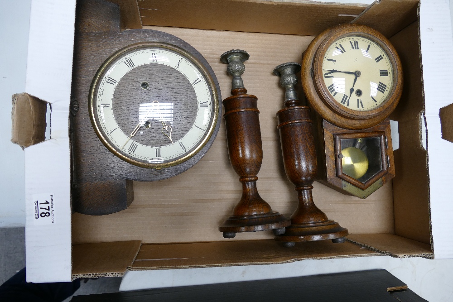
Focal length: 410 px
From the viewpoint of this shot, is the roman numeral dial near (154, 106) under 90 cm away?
Yep

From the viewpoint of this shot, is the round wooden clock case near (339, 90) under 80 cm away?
Yep

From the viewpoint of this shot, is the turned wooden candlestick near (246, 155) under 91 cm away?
Yep

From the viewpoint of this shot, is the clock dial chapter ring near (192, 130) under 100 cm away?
Yep

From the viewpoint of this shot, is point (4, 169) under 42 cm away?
Nope

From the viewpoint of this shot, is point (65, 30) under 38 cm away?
Nope

